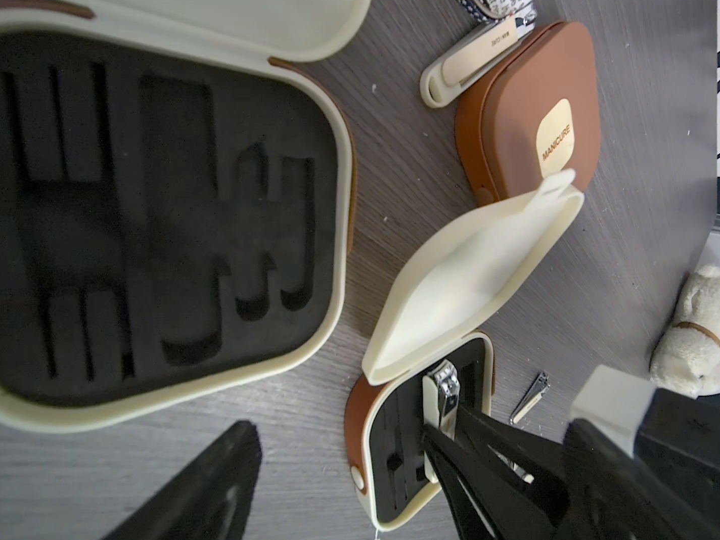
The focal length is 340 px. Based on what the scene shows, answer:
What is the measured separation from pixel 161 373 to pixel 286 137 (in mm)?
86

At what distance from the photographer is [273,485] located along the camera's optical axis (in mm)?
181

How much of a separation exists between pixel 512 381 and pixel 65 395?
29.4cm

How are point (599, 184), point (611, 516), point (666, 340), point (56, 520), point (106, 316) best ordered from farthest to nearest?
point (666, 340) > point (599, 184) > point (56, 520) > point (106, 316) > point (611, 516)

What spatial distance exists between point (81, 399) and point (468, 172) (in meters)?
0.19

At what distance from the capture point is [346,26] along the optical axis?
0.11m

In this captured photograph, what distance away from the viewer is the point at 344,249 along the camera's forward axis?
0.465 ft

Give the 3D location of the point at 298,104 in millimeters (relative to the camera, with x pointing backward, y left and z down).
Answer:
(-122, 21, -56)

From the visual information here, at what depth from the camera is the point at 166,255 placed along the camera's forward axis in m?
0.12

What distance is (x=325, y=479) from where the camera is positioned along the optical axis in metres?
0.20

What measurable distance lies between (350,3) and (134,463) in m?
0.17

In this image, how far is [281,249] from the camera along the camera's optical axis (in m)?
0.14

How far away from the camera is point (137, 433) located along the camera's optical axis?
5.52 inches

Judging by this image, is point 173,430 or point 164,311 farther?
point 173,430

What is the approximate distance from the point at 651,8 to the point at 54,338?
45.4 centimetres

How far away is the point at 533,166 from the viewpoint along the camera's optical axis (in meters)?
0.18

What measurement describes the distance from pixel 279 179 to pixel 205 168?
0.02 m

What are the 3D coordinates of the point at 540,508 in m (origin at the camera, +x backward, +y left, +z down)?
(-0.147, -0.080, 0.099)

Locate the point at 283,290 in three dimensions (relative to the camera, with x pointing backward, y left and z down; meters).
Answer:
(-0.145, 0.030, 0.008)

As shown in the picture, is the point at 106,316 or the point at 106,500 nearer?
the point at 106,316

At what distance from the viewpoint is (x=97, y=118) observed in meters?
0.10

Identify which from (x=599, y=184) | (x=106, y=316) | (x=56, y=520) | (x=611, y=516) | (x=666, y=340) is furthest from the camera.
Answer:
(x=666, y=340)

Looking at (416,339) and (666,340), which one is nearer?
(416,339)
